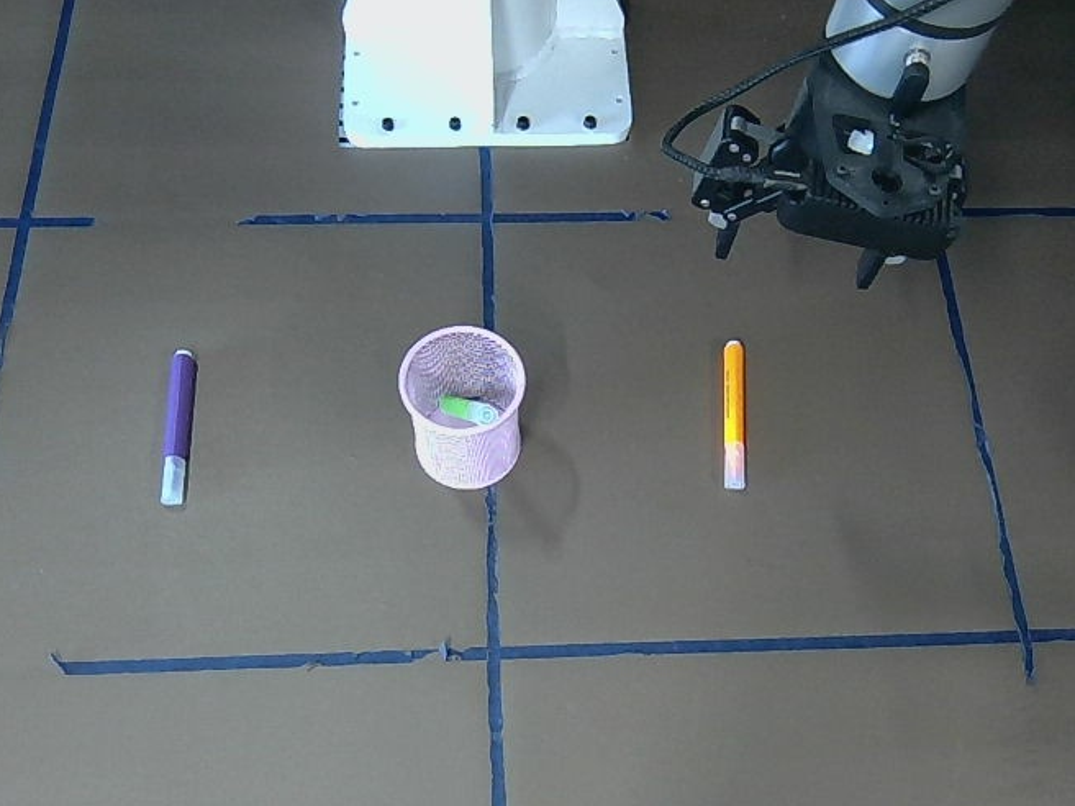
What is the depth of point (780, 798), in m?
0.80
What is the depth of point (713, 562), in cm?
87.4
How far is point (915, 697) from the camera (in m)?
0.83
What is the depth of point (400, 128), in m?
1.01
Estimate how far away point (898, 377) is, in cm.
95.2
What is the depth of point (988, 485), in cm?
91.2
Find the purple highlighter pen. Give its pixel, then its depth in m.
(181, 416), 0.893 m
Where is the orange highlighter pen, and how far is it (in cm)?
(733, 359), 93.6 cm
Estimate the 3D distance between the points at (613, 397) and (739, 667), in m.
0.24
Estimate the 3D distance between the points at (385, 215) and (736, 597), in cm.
45.4
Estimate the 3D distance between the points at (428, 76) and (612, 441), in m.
0.41
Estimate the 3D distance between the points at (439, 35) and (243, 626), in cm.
56.4
